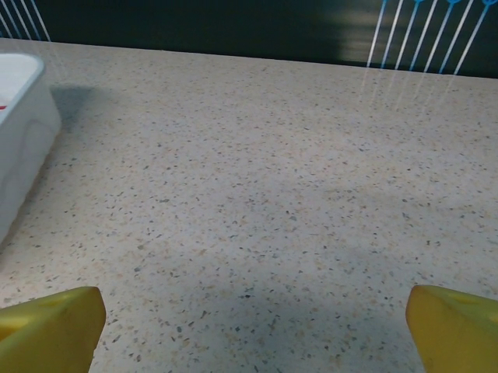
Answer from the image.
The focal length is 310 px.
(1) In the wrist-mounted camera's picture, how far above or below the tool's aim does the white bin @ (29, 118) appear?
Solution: Up: 17 mm
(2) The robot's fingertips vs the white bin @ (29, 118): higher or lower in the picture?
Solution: Lower
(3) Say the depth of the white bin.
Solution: Around 241 mm
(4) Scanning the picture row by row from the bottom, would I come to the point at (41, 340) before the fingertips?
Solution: Yes
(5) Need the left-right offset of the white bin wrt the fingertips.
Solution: Left: 178 mm
